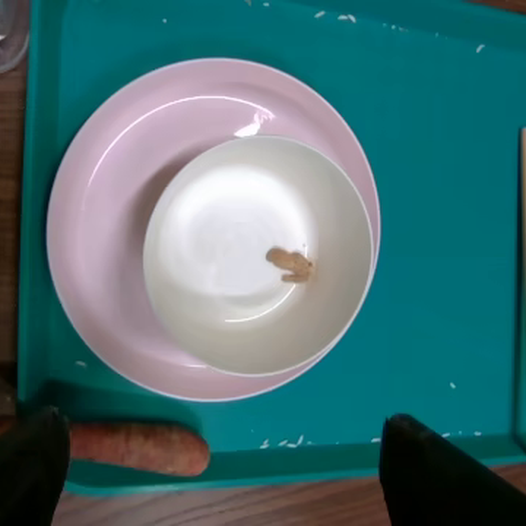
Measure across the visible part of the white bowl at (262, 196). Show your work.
Physical size ~ 11.9 cm
Opposite edges: (197, 356), (319, 153)
Size in pixels = sqrt((319 - 197)**2 + (356 - 153)**2) = 237 px
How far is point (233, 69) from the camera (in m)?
0.247
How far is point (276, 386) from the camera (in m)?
0.281
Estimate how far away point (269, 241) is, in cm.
27.9
